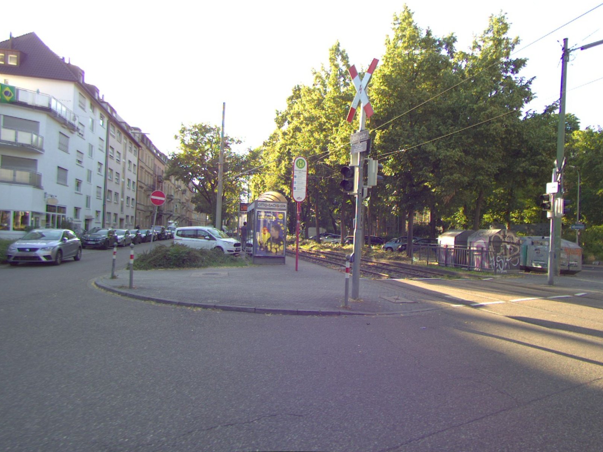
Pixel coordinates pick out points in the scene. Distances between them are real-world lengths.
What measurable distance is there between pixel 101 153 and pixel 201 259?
37400 mm

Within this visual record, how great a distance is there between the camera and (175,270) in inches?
474

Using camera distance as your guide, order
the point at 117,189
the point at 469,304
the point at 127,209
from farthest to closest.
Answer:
1. the point at 127,209
2. the point at 117,189
3. the point at 469,304

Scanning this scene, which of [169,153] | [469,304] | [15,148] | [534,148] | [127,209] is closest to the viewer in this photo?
[469,304]

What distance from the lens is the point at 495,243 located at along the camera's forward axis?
624 inches

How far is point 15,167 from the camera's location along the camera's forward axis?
89.3 ft

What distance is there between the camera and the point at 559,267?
16.8m

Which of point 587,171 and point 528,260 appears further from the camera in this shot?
point 587,171

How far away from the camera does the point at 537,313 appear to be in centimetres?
723

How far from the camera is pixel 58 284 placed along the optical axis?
850cm

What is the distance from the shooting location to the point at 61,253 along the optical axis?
15569 millimetres

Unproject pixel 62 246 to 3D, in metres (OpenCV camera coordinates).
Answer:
(-10.11, 0.85, 15.36)

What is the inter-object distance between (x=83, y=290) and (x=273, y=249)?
27.4 feet

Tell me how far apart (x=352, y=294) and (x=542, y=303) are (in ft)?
14.0

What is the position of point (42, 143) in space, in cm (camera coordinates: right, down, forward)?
(-2118, -649, 2968)

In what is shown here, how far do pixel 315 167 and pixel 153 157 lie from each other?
5512 centimetres

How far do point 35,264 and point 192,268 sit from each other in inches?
237

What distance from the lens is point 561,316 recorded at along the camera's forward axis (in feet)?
23.0

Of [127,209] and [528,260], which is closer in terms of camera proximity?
[528,260]

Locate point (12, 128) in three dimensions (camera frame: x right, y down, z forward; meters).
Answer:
(-21.63, -7.00, 27.05)

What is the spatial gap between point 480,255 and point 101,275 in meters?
14.2

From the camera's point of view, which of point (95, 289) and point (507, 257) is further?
point (507, 257)

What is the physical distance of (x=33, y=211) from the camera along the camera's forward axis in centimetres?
2871
